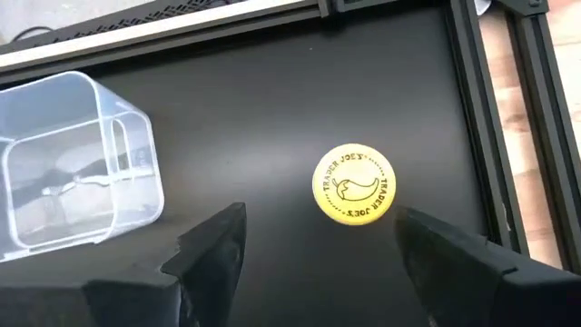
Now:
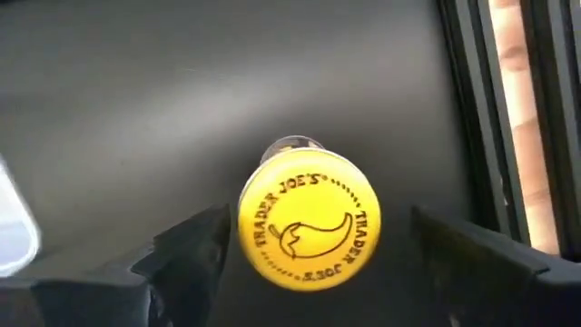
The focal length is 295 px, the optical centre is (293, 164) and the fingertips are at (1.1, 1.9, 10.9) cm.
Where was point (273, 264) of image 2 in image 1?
[331, 202]
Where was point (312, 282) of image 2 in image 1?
[351, 217]
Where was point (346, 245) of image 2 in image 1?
[373, 197]
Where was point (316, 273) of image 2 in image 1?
[354, 212]
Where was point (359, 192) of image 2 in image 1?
[384, 167]
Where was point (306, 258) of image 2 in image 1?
[350, 200]
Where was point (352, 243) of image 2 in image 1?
[377, 196]
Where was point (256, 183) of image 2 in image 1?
[327, 157]
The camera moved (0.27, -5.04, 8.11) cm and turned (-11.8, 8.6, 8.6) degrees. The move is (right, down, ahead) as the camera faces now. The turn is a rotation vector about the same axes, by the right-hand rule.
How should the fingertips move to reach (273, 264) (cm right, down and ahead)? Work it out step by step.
In image 1: (331, 202)
Lens distortion: small
Without the rotation = (331, 202) rotated by (11.8, -8.6, -8.6) degrees = (287, 138)
Disparity in y = 138 − 264 = -126 px
Pixels from centre = 138 − 164 = -26 px
Depth = (focal length × move down − pixels from centre × move ahead) / disparity = (295 × (-5.04) − (-26) × 8.11) / (-126) = (-1486.8 − (-210.86)) / (-126) = -1275.94 / (-126) = 10.1 cm
Right of the camera = (x − centre x) × depth / focal length = (273 − 293) × 10.1 / 295 = -0.7 cm
Down from the camera = (y − centre y) × depth / focal length = (264 − 164) × 10.1 / 295 = 3.4 cm
From the fingertips = (right, down, depth) − fingertips = (-0.7, 3.4, 10.1) − (1.1, 1.9, 10.9) = (-1.8, 1.5, -0.8) cm
If I closed now, would that point be between the fingertips? maybe
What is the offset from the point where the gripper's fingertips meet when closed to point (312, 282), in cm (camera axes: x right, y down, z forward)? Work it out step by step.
In image 1: (351, 217)
Lens distortion: small
Without the rotation = (351, 217) rotated by (11.8, -8.6, -8.6) degrees = (308, 150)
Disparity in y = 150 − 282 = -132 px
Pixels from centre = 150 − 164 = -14 px
Depth = (focal length × move down − pixels from centre × move ahead) / disparity = (295 × (-5.04) − (-14) × 8.11) / (-132) = (-1486.8 − (-113.54)) / (-132) = -1373.26 / (-132) = 10.4 cm
Right of the camera = (x − centre x) × depth / focal length = (312 − 293) × 10.4 / 295 = 0.7 cm
Down from the camera = (y − centre y) × depth / focal length = (282 − 164) × 10.4 / 295 = 4.2 cm
From the fingertips = (right, down, depth) − fingertips = (0.7, 4.2, 10.4) − (1.1, 1.9, 10.9) = (-0.4, 2.3, -0.5) cm
If I closed now, would that point be between the fingertips? no
